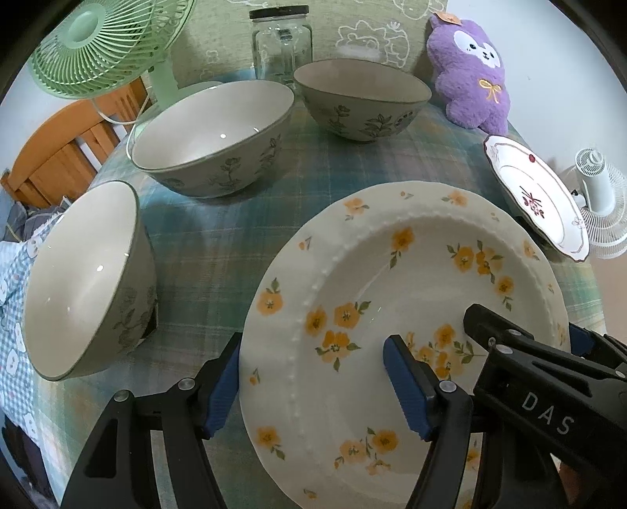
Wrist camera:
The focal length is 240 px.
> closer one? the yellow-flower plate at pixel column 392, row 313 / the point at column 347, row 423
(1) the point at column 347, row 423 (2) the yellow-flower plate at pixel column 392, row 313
1
